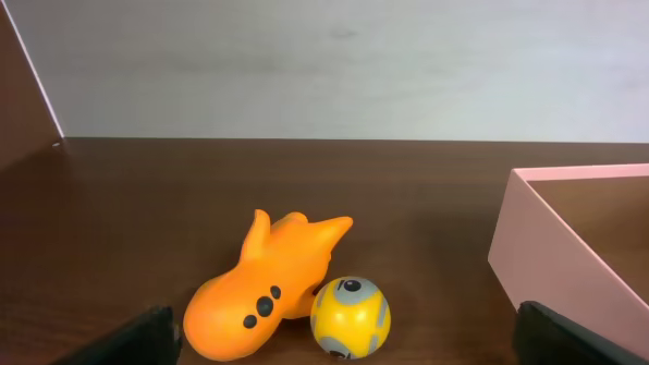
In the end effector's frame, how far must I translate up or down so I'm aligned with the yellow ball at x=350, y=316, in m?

down by 0.10 m

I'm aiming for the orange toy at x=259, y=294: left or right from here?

left

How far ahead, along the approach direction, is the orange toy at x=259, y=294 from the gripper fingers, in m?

0.12 m

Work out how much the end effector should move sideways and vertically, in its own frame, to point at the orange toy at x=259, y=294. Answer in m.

left by 0.06 m; down by 0.10 m

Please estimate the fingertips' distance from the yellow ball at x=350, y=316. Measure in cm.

15 cm

